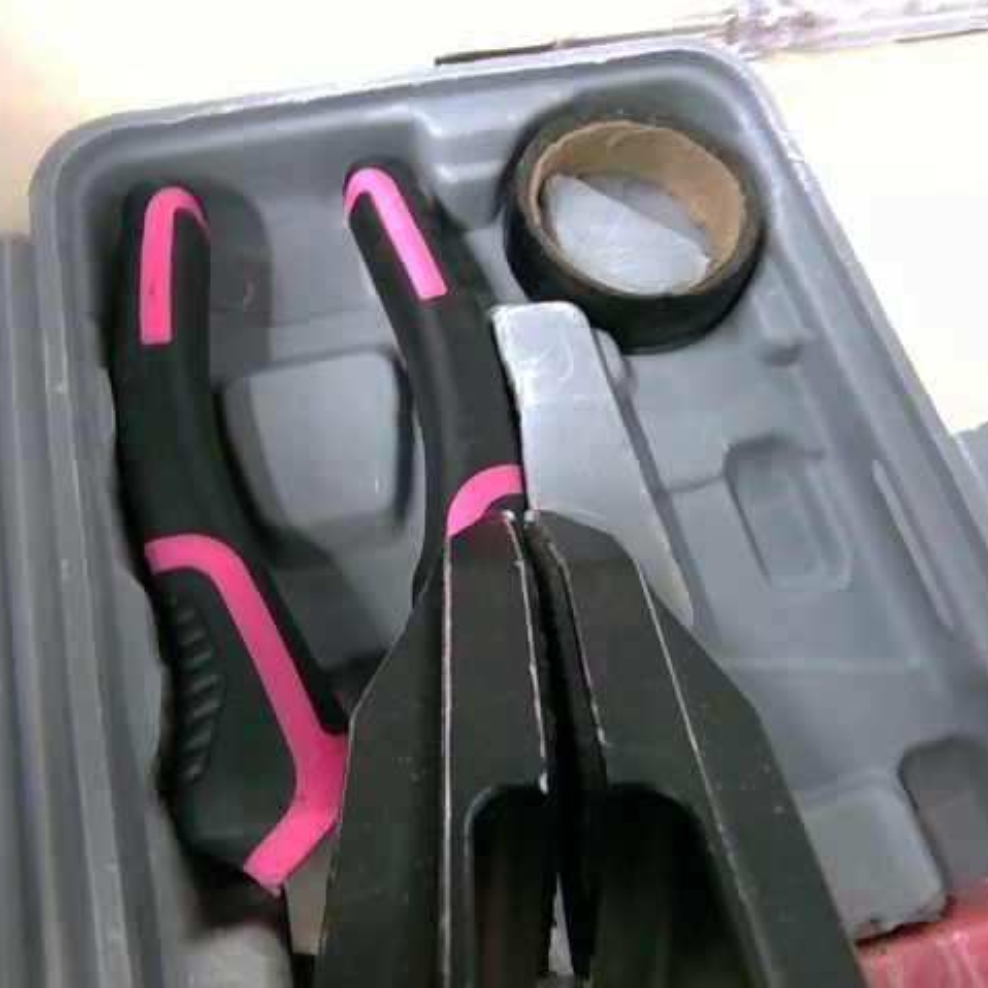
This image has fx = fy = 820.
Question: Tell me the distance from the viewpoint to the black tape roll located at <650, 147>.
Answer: 132 mm

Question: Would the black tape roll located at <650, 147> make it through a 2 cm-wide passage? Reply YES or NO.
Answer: NO

